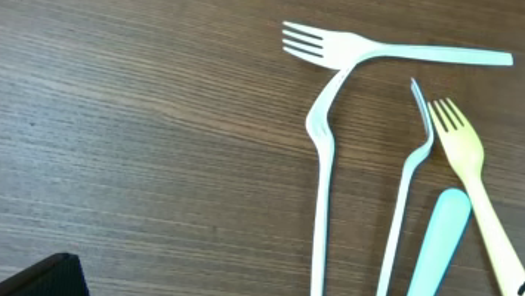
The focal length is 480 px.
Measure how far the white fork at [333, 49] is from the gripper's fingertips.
From the fingertips, the distance to the white fork at [333, 49] comes to 241 mm.
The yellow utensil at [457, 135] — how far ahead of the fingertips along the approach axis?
Along the gripper's pointing direction, the yellow utensil lies ahead of the fingertips by 206 mm.
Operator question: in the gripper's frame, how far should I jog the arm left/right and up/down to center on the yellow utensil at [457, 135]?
Aligning the claw with the yellow utensil at [457, 135] in the gripper's frame takes 93 mm to the right and 84 mm down.
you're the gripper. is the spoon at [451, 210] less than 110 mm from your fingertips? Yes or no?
No.
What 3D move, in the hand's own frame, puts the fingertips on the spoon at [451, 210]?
In the end effector's own frame, reaching the spoon at [451, 210] takes a move of 86 mm to the right, 121 mm down and 174 mm forward.
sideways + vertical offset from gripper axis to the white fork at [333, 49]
The sideways and vertical offset from the gripper's axis to the white fork at [333, 49] is 11 mm to the right and 35 mm down.
